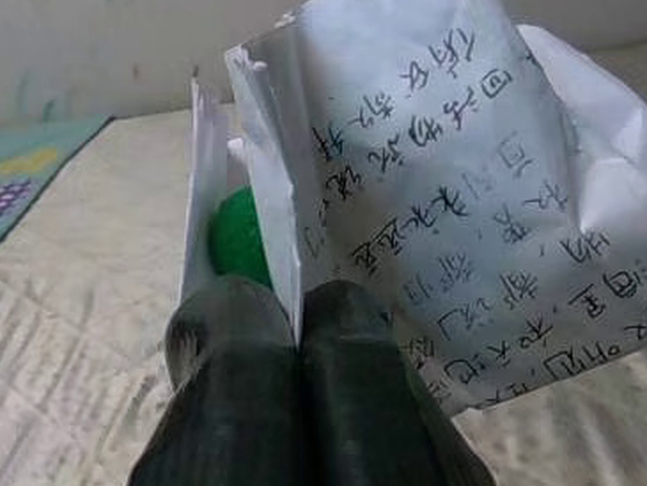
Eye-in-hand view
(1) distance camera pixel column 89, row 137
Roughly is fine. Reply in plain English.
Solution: Depth: 127cm.
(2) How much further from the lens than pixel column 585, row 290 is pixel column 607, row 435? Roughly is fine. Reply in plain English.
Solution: 39cm farther.
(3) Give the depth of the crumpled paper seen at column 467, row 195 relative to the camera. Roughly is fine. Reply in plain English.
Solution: About 12cm from the camera.
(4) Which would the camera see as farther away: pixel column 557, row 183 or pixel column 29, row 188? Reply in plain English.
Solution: Probably pixel column 29, row 188.
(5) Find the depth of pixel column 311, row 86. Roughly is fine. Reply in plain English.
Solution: 12cm, roughly.
